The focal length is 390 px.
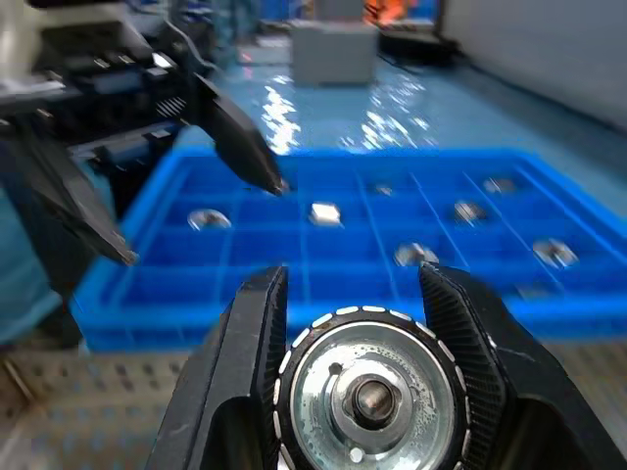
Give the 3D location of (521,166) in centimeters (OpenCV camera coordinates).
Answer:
(21.8, -7.0, 38.0)

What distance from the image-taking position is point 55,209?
138mm

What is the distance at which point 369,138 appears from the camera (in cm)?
56.0

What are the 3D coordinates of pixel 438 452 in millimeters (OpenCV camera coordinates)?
(24, 40, 69)

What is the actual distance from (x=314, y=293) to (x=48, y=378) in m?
0.162

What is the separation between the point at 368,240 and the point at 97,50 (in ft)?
0.706

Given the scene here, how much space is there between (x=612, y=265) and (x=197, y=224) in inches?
12.24

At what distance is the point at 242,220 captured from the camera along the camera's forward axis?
1.074 feet

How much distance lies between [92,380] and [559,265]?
319 mm

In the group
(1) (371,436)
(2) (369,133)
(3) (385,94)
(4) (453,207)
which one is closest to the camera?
(1) (371,436)

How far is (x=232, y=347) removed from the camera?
0.069m

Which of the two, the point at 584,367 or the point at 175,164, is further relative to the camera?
the point at 175,164

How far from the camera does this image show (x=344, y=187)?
387mm

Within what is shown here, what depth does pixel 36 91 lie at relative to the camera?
0.469 feet

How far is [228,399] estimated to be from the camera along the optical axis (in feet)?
0.198

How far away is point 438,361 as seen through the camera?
0.248 ft

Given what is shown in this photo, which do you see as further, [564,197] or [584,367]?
[564,197]

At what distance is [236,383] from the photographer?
6.2cm

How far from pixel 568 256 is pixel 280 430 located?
29.7 centimetres

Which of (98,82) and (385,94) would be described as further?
(385,94)

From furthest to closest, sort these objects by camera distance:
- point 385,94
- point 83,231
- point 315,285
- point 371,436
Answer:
1. point 385,94
2. point 315,285
3. point 83,231
4. point 371,436

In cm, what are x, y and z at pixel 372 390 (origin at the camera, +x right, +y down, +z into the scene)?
(1.3, 3.0, 7.3)

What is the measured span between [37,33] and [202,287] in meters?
0.161
